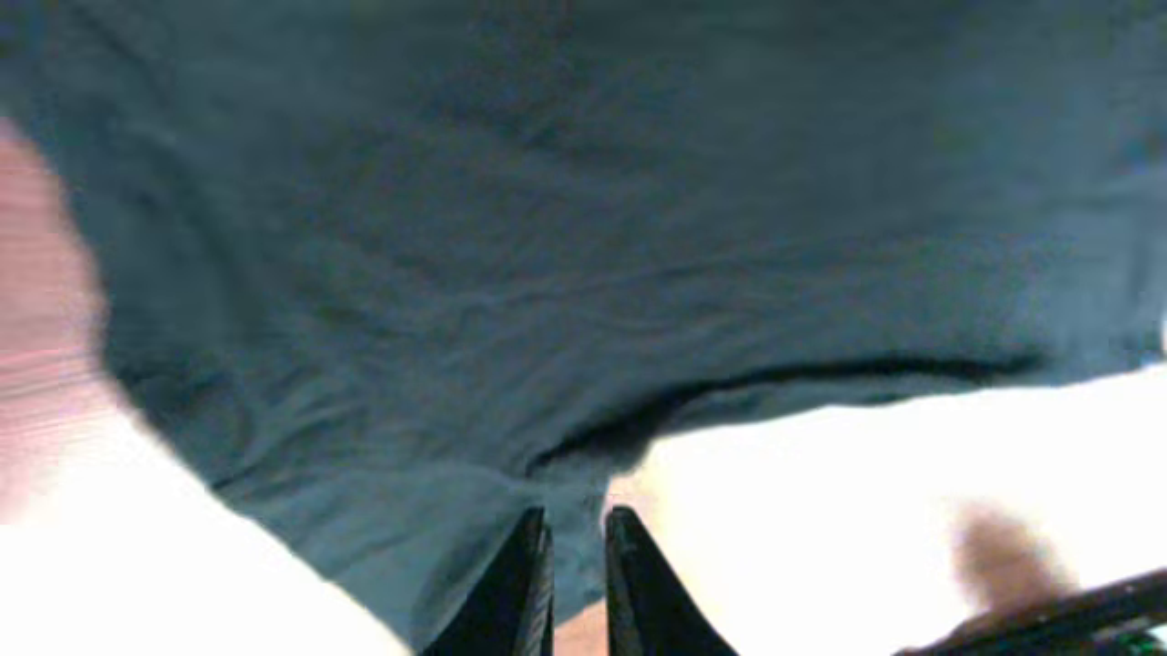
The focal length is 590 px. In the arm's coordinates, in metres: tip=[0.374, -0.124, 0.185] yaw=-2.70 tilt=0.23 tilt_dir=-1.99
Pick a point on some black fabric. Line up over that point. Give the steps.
Black fabric: pixel (504, 237)
Spot straight below the gripper: (511, 276)
Error right in the image ≈ -0.002 m
Error up in the image ≈ 0.019 m
Image right, in the arm's axes = (cos(yaw), sin(yaw)) = (cos(-2.70), sin(-2.70)) = (-0.904, -0.427)
Image up, in the arm's axes = (-sin(yaw), cos(yaw)) = (0.427, -0.904)
Move = error right × image right + error up × image up = -0.002 × (-0.904, -0.427) + 0.019 × (0.427, -0.904) = (0.010, -0.016) m
Goal = tip + move = (0.374, -0.124) + (0.010, -0.016) = (0.384, -0.140) m
Distance to move = √(0.010² + (-0.016)²) = 0.019 m
Lined up before moving (within 0.02 m)? 0.019 < 0.02, so yes
